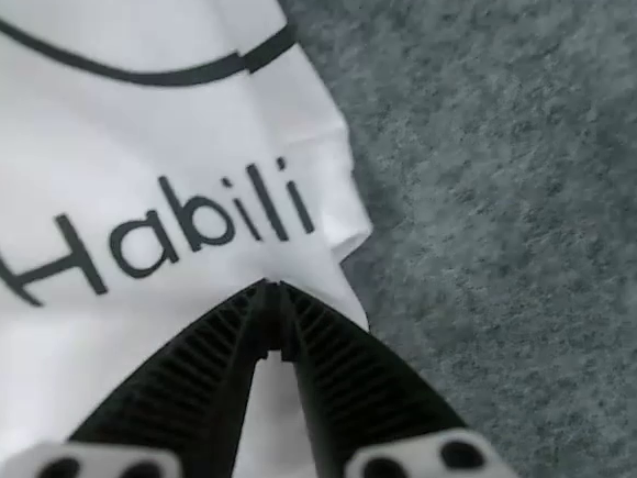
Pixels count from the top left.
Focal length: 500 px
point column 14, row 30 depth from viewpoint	11.4cm.
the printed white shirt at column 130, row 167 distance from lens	12.4cm.
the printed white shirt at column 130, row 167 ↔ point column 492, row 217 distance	9.9cm.
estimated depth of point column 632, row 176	14.2cm.
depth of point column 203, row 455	8.1cm.
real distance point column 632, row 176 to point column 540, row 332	5.3cm.
